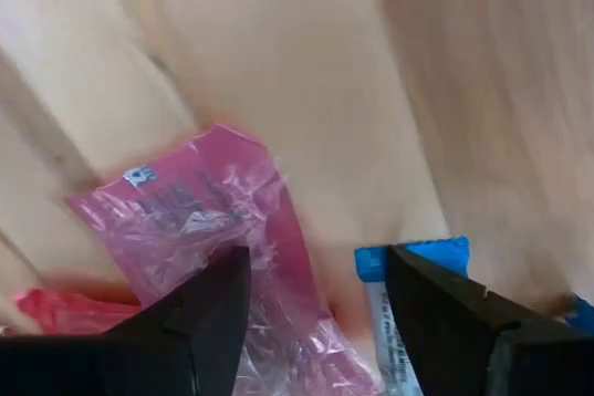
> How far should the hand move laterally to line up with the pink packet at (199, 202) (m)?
Left by 0.037 m.
